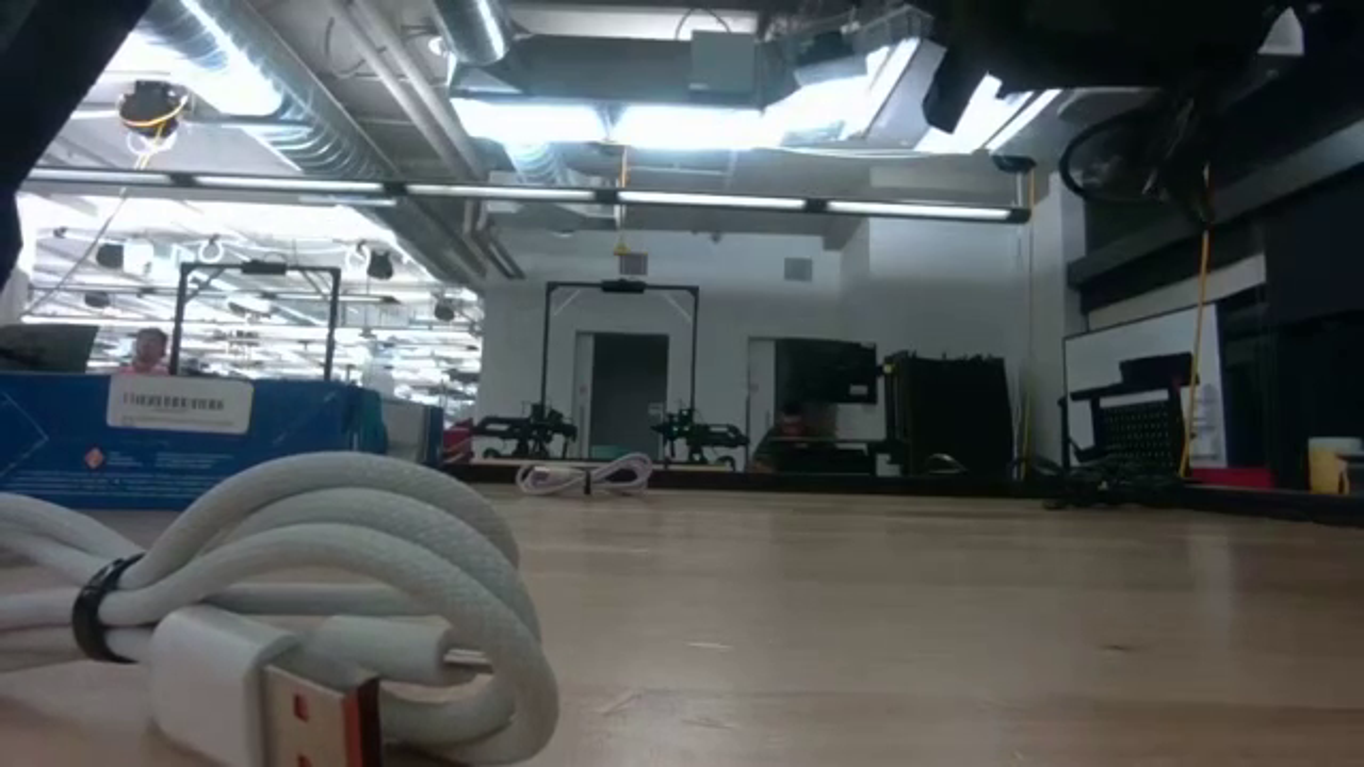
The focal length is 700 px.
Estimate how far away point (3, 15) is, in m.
0.34
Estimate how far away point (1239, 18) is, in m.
0.24
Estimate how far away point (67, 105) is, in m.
0.37
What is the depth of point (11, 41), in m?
0.34
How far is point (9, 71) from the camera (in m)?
0.35
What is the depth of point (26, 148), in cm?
37.1
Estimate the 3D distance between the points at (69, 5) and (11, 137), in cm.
7.6
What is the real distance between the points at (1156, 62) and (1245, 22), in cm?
2.9
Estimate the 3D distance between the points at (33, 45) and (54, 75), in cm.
1.7
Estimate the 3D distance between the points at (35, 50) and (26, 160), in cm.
6.2
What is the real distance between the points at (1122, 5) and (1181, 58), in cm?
5.2
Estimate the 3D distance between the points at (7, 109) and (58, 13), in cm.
5.6
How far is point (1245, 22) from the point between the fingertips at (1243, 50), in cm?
1.6
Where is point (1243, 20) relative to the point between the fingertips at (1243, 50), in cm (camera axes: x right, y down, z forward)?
-1.0, -0.4, -1.3
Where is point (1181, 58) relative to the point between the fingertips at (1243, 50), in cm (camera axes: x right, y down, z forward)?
-1.5, -0.2, 1.0
